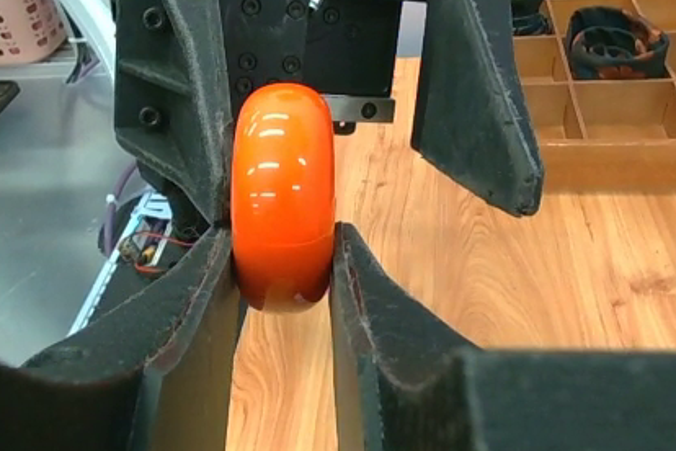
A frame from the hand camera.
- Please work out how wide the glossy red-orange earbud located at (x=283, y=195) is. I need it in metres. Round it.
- 0.02 metres
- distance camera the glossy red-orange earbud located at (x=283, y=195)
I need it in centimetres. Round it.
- 12 centimetres
